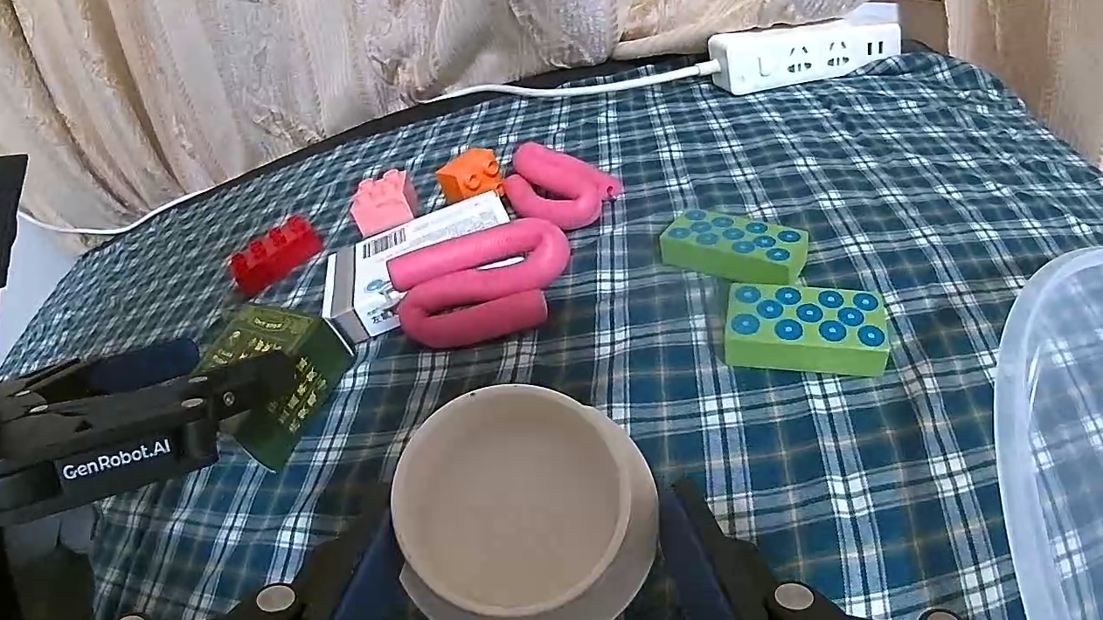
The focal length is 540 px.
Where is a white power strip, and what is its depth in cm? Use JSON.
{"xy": [766, 58], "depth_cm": 33.6}
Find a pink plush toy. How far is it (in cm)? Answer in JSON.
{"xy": [455, 302], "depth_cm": 23.3}
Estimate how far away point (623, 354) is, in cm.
20.2
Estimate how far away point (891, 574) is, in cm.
11.8
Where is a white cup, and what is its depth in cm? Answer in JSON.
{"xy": [523, 503], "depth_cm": 10.5}
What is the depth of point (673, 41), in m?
0.386
